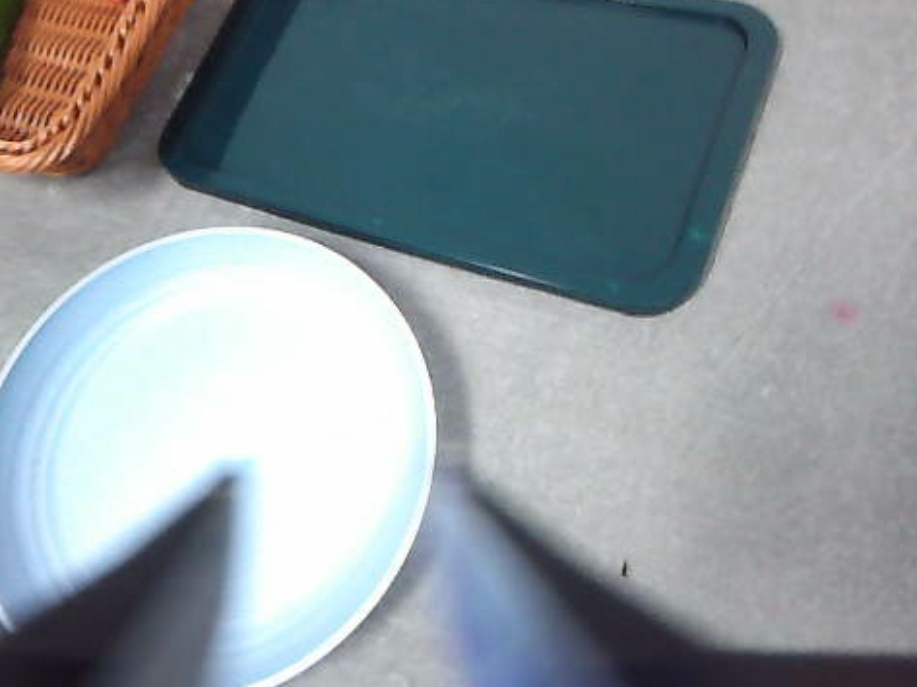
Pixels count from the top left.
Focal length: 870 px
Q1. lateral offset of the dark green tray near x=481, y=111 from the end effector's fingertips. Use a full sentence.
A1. For the fingers to line up with the dark green tray near x=481, y=111, the hand should shift 6.6 centimeters right.

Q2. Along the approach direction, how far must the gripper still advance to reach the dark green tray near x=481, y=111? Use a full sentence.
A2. The approach-axis offset between the TCP and the dark green tray near x=481, y=111 is 31.5 centimeters.

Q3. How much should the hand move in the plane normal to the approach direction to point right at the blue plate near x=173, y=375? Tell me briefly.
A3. Move 7.6 centimeters left and 9.8 centimeters down.

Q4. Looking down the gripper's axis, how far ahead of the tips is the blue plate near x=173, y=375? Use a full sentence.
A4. Along the tool axis, the blue plate near x=173, y=375 sits beyond the tool tip by 25.4 centimeters.

